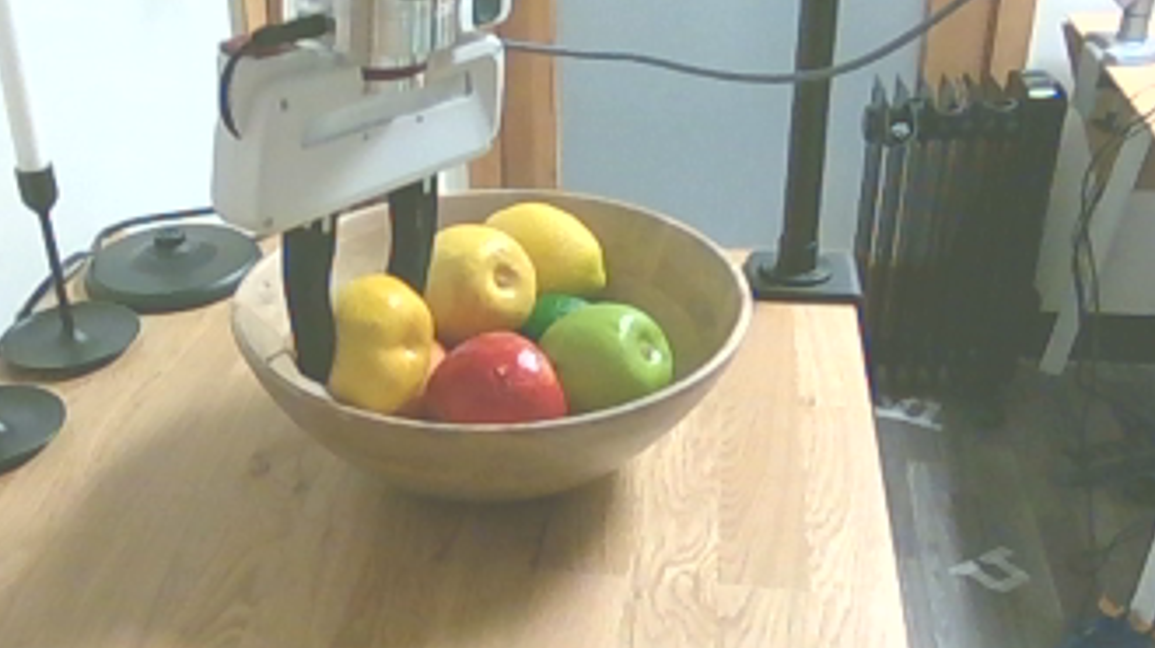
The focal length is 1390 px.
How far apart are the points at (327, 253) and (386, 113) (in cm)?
7.8
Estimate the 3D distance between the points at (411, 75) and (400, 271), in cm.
13.2
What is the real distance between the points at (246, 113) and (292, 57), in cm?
3.9
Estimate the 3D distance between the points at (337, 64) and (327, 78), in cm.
1.1
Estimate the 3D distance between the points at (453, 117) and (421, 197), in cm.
4.7
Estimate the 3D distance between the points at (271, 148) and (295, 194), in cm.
3.1
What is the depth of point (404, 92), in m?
0.716
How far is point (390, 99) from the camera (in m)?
0.709
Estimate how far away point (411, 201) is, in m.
0.763
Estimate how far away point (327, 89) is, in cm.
66.4
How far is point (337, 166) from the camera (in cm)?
68.8
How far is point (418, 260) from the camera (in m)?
0.780
